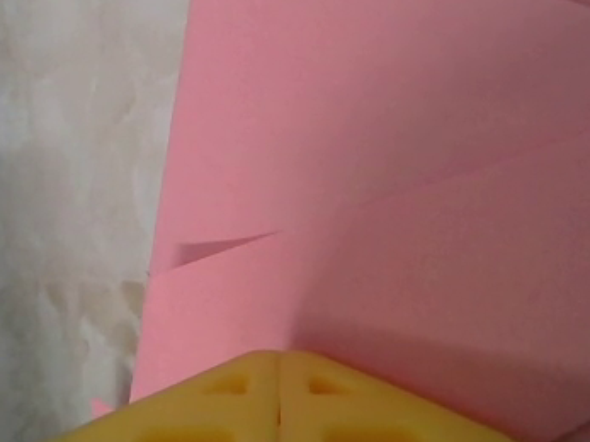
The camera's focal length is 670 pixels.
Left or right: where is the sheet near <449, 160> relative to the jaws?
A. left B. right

B. right

